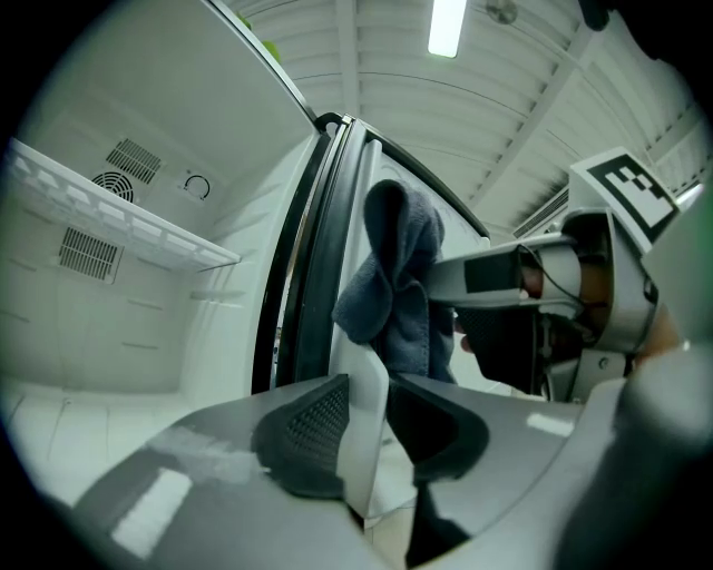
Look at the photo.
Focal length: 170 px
Question: From where this photo was taken, how far away is the spot at x=363, y=138?
Answer: 0.167 metres

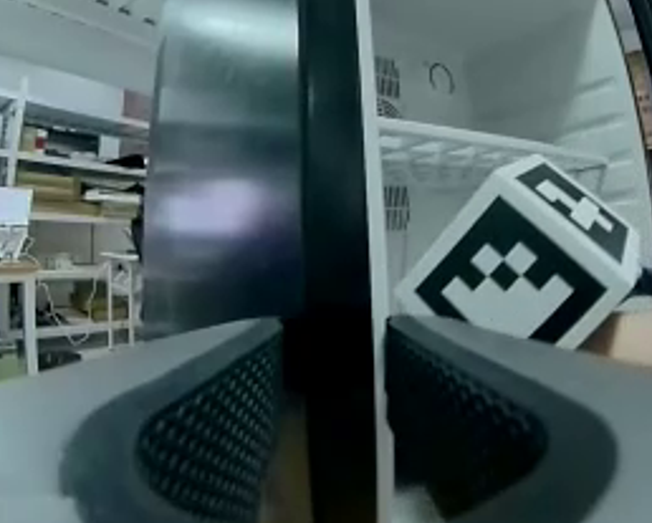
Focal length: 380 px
Question: From where this photo was taken, how far away is the fridge near x=327, y=99?
Answer: 0.104 metres

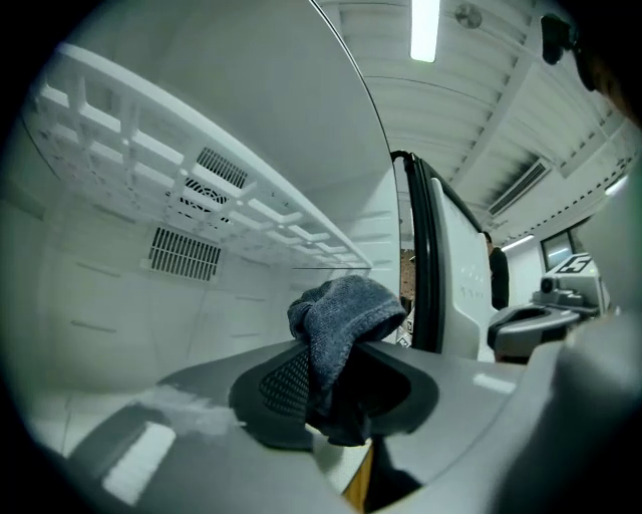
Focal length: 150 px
Question: From where this photo was taken, how far away is the bunched blue-grey cloth near x=342, y=315?
Answer: 0.090 metres

